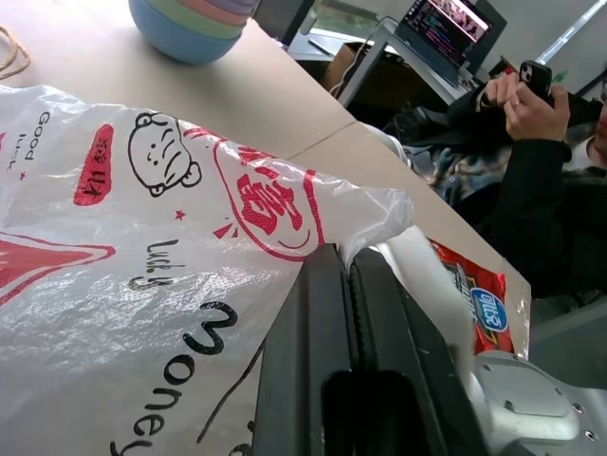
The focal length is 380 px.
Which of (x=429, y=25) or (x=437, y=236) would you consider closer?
(x=437, y=236)

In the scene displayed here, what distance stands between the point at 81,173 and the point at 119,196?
0.025 m

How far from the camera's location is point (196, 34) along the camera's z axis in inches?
14.75

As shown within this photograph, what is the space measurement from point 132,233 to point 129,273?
0.023 m

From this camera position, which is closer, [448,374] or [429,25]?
[448,374]

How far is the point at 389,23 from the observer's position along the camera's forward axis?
1288 millimetres

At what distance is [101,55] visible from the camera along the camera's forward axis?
0.360 metres

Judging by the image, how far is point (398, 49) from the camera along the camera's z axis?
4.106 feet

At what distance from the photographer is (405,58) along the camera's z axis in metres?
1.248

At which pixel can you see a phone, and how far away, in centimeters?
(537, 78), 60.6 centimeters

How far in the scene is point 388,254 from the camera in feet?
0.316

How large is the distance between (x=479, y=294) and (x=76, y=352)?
1.226ft

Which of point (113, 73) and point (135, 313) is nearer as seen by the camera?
point (135, 313)

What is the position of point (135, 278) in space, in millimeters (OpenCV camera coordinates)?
(-49, 14, 110)

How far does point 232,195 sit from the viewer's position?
0.425 feet

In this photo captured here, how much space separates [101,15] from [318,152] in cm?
28.1

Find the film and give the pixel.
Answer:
(142, 266)

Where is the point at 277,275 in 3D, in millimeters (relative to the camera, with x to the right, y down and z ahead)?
(-7, 13, 110)

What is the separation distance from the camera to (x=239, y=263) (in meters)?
0.115
